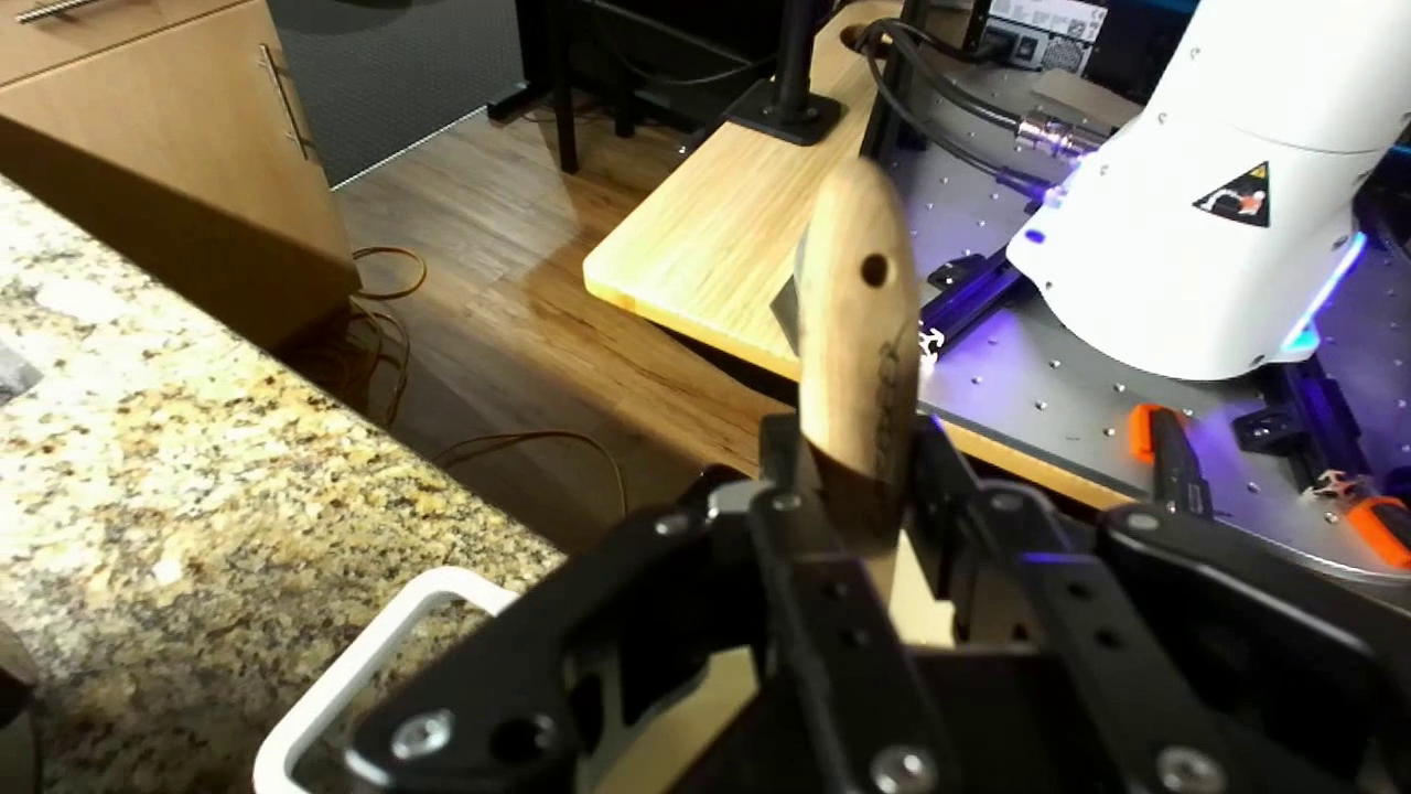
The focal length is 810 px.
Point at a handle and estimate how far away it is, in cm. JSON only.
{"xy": [860, 351], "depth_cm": 14.3}
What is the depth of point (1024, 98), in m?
0.729
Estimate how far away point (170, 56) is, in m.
1.146
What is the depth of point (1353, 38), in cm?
34.7
